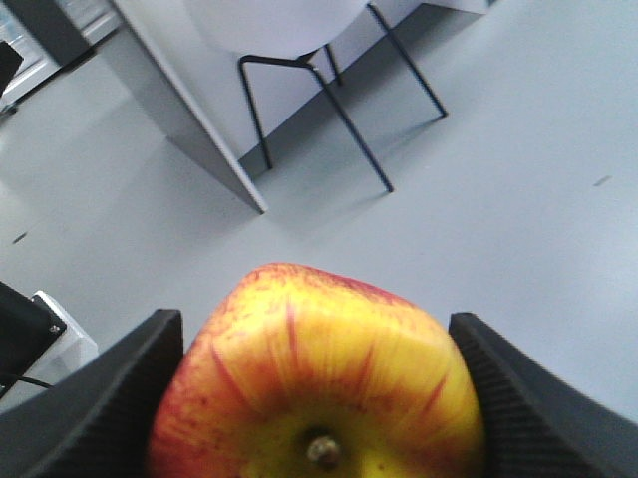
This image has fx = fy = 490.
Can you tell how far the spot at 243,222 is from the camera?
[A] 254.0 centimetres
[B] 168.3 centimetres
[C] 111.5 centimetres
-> B
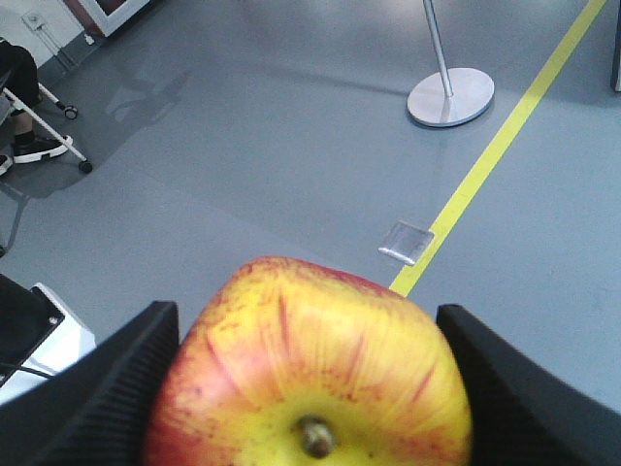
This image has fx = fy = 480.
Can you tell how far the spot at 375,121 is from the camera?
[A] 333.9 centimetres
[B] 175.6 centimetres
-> B
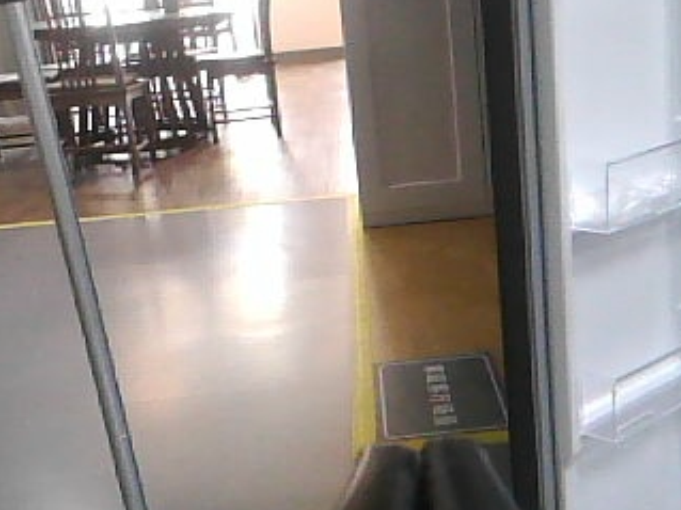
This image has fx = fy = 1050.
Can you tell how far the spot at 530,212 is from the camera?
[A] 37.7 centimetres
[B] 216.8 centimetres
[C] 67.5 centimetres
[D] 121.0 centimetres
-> D
